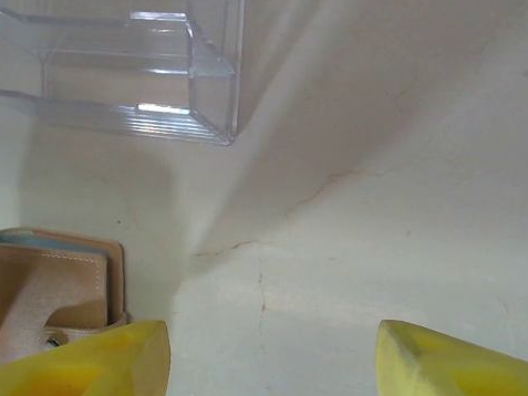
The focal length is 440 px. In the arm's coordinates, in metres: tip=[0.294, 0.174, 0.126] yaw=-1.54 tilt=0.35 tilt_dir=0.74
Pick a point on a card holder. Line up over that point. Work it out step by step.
Card holder: pixel (55, 283)
Going straight down, the gripper lands at: (329, 212)
Offset right in the picture ≈ -0.138 m
Offset up in the picture ≈ -0.044 m
Picture right, in the arm's axes = (cos(yaw), sin(yaw)) = (cos(-1.54), sin(-1.54)) = (0.031, -1.000)
Picture up, in the arm's axes = (-sin(yaw), cos(yaw)) = (1.000, 0.031)
Move = offset right × picture right + offset up × picture up = -0.138 × (0.031, -1.000) + (-0.044) × (1.000, 0.031) = (-0.048, 0.137) m
New position = tip + move = (0.294, 0.174) + (-0.048, 0.137) = (0.246, 0.311) m
Distance to move = √((-0.048)² + 0.137²) = 0.145 m
Lined up before moving (within 0.02 m)? 0.145 ≥ 0.02, so no
